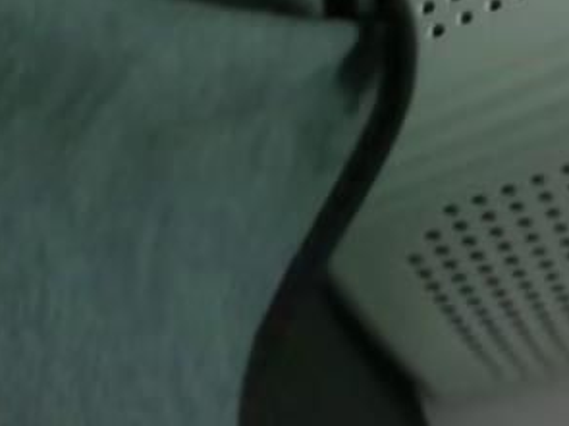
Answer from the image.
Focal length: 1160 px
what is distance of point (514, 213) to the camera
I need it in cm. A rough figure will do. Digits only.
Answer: 41
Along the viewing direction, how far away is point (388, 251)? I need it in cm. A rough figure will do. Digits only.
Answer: 42
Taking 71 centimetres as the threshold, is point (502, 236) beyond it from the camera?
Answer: no
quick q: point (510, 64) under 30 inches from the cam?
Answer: yes
